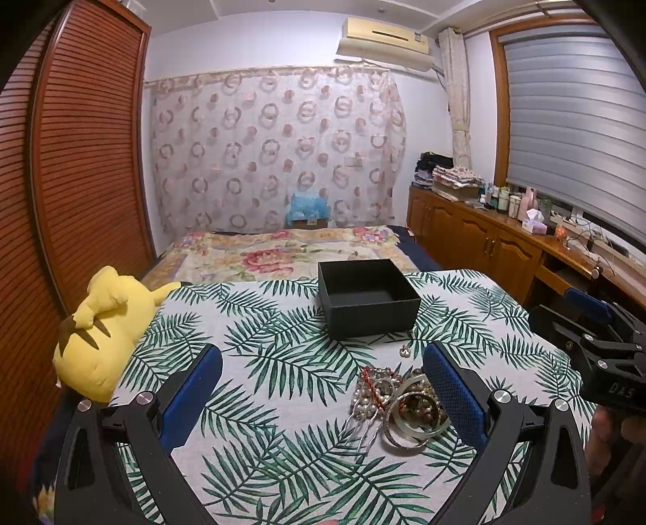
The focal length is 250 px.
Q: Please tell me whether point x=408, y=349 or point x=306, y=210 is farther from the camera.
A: point x=306, y=210
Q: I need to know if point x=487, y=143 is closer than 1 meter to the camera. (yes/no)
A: no
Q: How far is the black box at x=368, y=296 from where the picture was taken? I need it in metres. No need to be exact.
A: around 0.43 meters
